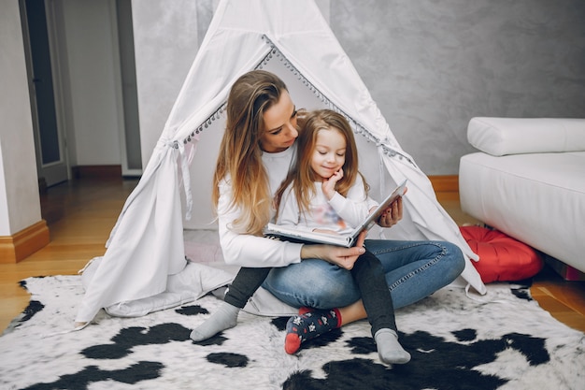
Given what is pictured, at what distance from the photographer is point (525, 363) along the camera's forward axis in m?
1.29

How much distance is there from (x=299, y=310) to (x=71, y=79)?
3.96 meters

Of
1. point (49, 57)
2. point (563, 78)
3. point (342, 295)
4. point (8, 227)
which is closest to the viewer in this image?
point (342, 295)

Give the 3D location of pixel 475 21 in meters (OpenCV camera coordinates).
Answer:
(1.22, -1.16, 3.44)

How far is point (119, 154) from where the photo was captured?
15.8ft

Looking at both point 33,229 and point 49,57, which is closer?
point 33,229

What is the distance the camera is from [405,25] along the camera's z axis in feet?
11.2

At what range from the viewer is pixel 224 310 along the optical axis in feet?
4.98

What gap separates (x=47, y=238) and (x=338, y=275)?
1741 millimetres

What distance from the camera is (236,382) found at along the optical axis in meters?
1.24

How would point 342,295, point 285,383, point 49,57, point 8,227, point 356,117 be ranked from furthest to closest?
point 49,57
point 8,227
point 356,117
point 342,295
point 285,383

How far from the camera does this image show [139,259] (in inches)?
68.2

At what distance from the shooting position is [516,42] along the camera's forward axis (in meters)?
3.48

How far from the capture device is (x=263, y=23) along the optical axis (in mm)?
1883

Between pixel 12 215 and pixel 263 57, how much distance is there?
1340 millimetres

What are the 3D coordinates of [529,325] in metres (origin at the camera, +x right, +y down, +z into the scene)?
(0.70, 0.39, 1.53)

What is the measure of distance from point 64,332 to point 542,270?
1.76 meters

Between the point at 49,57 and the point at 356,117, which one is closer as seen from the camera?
the point at 356,117

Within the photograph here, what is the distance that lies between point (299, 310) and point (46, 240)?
5.09 feet

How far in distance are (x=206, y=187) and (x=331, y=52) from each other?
950 mm

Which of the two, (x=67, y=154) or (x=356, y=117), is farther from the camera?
(x=67, y=154)

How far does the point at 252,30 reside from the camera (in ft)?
6.16

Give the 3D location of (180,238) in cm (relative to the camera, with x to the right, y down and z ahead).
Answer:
(-39, 15, 181)
